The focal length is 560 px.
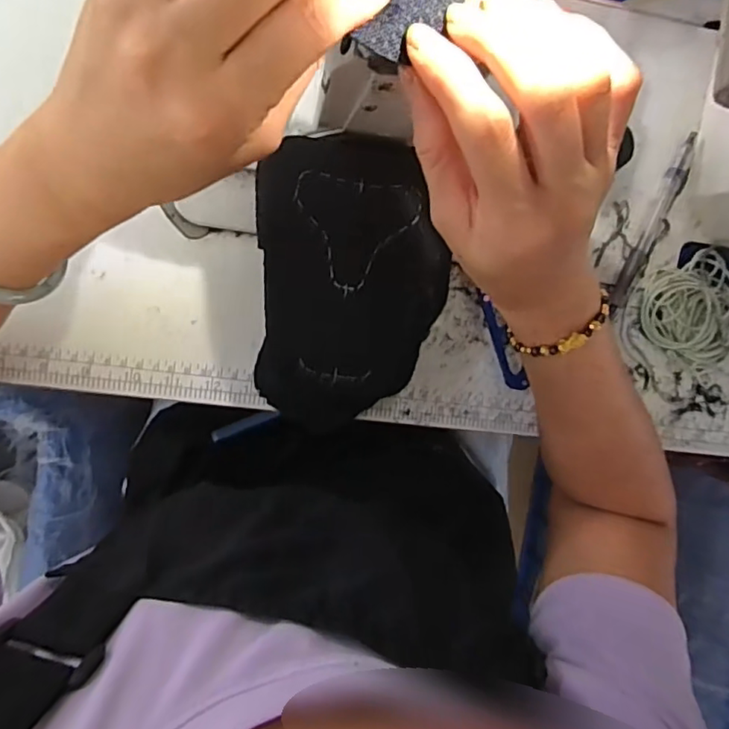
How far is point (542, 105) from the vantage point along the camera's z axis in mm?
175

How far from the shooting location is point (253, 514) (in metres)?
0.299

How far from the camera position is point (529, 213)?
197 mm

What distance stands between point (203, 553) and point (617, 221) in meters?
0.345

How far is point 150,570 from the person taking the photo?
253mm

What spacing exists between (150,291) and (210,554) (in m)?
0.184

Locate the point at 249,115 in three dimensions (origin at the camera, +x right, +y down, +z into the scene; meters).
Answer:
(-0.034, -0.074, 0.167)

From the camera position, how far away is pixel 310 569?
269 millimetres

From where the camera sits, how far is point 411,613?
0.846ft

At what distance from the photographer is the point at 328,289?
31.9 cm

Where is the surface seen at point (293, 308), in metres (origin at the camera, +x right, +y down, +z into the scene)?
(-0.041, -0.032, 0.321)

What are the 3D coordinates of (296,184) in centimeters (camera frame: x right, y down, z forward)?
(-3.8, -9.9, 31.0)

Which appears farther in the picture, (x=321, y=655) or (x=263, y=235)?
(x=263, y=235)

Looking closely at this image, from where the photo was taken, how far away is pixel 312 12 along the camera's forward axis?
0.162 metres

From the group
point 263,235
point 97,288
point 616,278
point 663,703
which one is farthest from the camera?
point 616,278

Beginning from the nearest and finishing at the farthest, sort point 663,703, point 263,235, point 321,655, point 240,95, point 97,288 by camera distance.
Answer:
point 240,95
point 321,655
point 663,703
point 263,235
point 97,288

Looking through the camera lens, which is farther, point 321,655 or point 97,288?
point 97,288

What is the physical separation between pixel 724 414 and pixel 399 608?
0.316 m

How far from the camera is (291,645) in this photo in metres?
0.224

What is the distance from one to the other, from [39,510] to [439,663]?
44.0 centimetres

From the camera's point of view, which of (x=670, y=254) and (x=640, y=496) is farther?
(x=670, y=254)

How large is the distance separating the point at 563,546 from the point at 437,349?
15.5 cm

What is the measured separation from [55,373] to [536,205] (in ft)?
1.035
